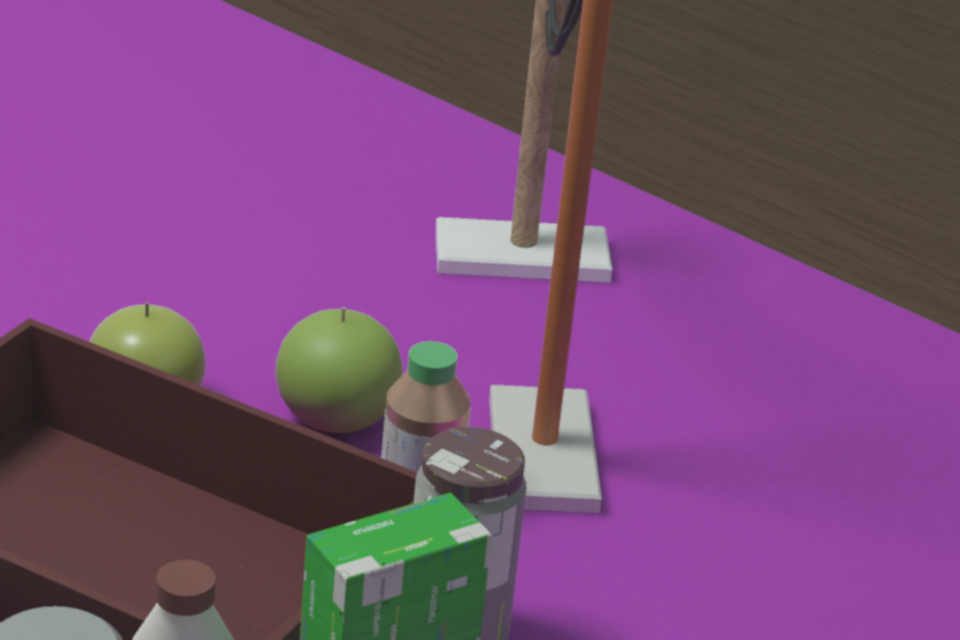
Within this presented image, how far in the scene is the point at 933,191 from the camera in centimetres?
391.7

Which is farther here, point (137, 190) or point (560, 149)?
point (560, 149)

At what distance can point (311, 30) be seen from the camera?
4203 millimetres

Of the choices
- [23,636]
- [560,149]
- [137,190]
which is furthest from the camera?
[560,149]

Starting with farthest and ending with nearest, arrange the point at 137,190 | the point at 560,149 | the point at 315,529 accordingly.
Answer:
the point at 560,149 → the point at 137,190 → the point at 315,529

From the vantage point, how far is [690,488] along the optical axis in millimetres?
1692

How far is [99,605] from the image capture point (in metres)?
1.420

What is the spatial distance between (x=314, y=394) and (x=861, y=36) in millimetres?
2855

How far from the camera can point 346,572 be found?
127.6 centimetres

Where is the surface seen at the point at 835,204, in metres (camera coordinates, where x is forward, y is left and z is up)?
(3.854, -0.531, 0.173)

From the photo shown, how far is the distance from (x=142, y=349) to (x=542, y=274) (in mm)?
360

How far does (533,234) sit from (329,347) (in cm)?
28.7

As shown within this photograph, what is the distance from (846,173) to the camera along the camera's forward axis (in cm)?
394.2

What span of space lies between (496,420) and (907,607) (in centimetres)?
29.9

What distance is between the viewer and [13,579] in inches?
56.96

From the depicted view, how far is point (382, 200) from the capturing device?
78.08 inches

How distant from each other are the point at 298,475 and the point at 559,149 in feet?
7.789

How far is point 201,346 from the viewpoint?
1690 millimetres

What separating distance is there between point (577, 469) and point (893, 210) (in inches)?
89.19

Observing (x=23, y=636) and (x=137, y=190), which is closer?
(x=23, y=636)

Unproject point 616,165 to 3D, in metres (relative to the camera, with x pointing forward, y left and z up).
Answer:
(3.898, -0.206, 0.234)

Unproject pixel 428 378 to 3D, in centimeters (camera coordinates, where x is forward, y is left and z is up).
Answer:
(159.2, 3.2, -3.6)
